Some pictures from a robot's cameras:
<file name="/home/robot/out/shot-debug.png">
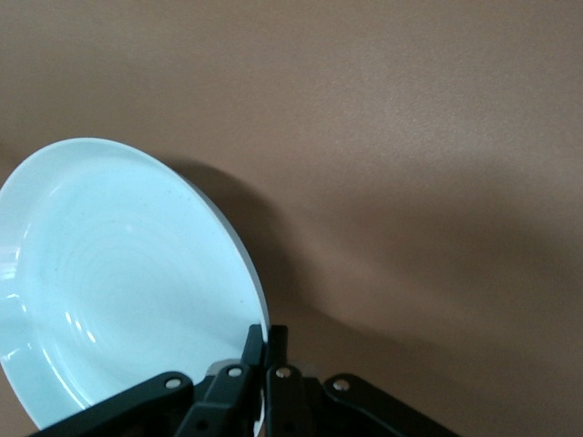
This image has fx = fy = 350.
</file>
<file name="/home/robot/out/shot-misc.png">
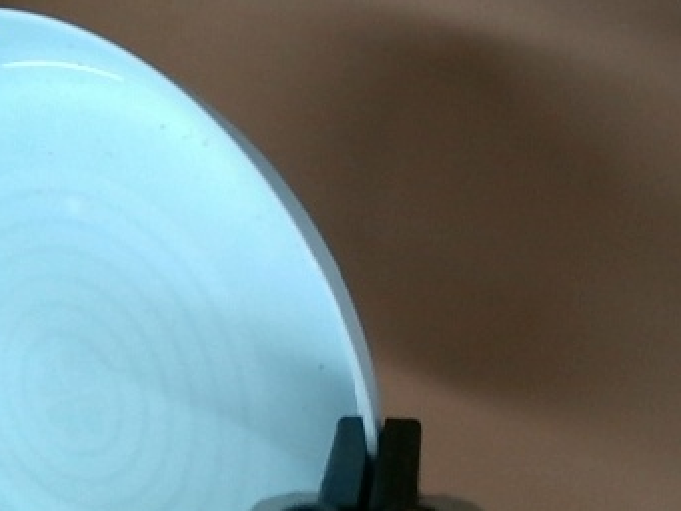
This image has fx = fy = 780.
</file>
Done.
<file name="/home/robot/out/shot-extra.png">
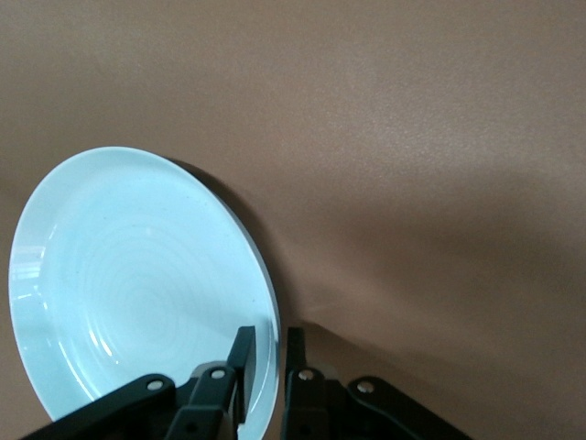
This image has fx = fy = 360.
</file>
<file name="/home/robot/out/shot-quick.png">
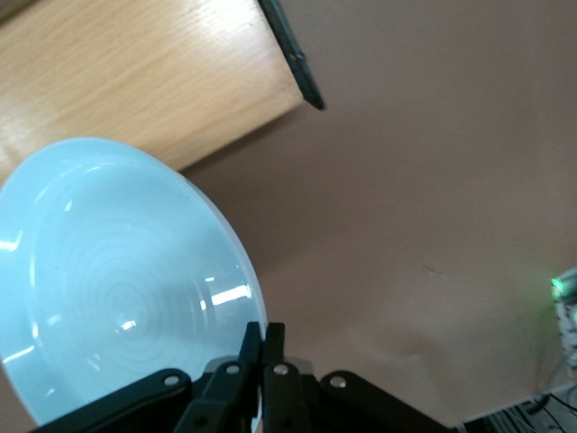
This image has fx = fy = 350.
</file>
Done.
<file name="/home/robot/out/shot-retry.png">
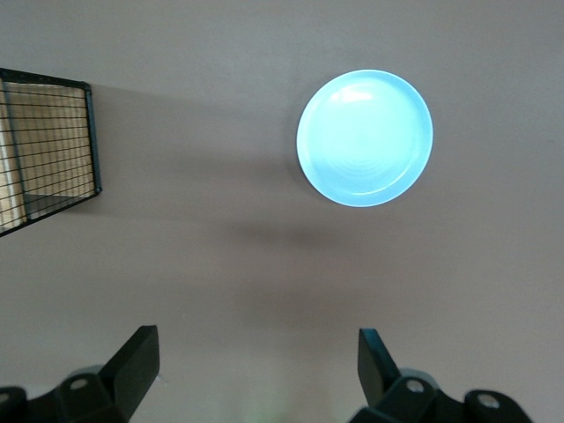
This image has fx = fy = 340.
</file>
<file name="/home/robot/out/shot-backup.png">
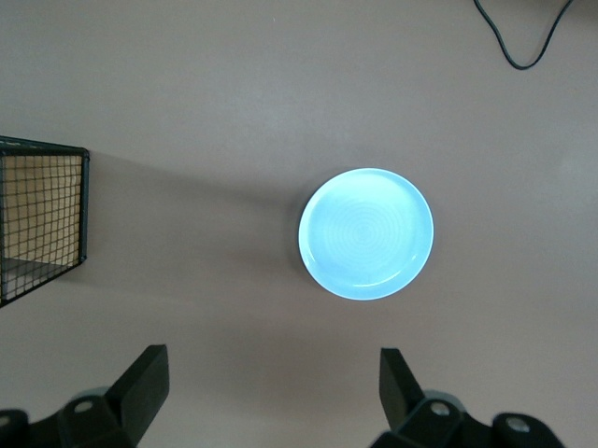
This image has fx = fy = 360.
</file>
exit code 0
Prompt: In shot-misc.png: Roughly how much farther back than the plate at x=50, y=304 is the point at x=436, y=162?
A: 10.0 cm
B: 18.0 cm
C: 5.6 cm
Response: B

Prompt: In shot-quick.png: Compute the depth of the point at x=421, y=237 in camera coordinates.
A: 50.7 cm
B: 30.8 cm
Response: A

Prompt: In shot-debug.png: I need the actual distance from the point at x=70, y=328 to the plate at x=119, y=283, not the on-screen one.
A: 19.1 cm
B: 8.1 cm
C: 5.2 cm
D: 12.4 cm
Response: C

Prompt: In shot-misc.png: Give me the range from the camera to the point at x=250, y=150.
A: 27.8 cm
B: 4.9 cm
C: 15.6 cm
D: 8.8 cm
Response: C

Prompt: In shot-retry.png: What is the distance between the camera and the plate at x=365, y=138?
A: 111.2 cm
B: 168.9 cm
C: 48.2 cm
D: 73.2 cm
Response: C

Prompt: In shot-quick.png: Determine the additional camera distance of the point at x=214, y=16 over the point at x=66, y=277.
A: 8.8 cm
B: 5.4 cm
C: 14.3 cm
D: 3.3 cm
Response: D

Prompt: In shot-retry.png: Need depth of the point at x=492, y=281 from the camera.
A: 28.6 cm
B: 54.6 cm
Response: B

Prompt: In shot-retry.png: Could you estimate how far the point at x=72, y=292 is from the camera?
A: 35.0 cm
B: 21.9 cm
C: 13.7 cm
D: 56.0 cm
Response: D

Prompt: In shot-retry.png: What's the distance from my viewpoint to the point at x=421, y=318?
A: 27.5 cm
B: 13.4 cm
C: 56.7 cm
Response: C

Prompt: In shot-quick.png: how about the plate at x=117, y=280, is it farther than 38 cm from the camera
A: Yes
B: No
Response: B

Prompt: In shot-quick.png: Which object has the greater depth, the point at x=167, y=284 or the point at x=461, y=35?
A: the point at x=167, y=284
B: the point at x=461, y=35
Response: B

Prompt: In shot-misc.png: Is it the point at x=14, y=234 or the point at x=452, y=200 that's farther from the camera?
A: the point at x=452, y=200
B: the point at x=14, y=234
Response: A

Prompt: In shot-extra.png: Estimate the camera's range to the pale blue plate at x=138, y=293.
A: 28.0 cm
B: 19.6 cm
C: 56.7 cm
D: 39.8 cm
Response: B

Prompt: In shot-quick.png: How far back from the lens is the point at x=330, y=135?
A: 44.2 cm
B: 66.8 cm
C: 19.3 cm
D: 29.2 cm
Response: A

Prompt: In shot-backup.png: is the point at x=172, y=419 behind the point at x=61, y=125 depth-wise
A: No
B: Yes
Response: B

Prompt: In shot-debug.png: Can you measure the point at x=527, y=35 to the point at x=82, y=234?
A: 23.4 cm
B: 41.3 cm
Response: A

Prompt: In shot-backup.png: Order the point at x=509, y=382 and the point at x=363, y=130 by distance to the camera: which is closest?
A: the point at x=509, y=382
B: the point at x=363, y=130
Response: B

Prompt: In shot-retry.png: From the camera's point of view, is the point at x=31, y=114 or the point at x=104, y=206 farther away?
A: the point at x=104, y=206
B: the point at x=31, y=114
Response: A

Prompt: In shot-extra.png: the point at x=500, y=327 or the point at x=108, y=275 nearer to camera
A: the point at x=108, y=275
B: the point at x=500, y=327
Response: B

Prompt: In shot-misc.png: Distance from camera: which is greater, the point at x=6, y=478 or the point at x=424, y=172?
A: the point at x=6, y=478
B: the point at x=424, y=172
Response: B

